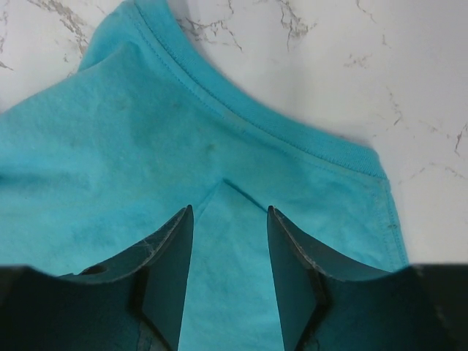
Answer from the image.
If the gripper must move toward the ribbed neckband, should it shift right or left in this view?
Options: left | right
right
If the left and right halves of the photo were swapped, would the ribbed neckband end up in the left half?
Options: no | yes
yes
